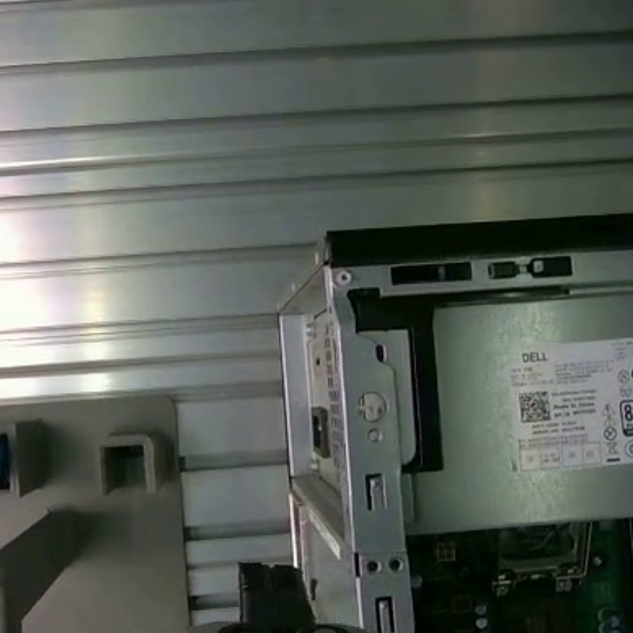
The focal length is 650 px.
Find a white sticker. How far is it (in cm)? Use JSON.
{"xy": [628, 393], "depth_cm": 21.9}
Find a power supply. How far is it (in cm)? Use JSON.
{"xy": [472, 439], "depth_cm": 21.7}
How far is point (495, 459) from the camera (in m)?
0.217
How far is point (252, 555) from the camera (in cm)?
36.9
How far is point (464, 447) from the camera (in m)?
0.217
